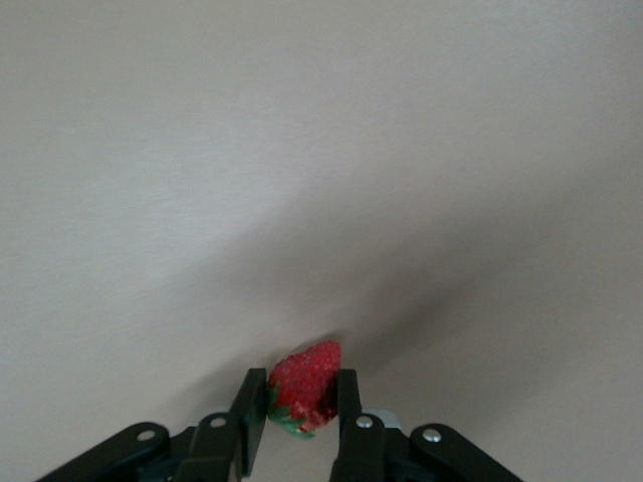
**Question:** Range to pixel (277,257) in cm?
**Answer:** Pixel (277,257) sits about 17.4 centimetres away.

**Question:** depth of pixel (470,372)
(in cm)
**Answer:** It's 18.4 centimetres away.

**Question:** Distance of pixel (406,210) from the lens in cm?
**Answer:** Looks like 17.6 centimetres.

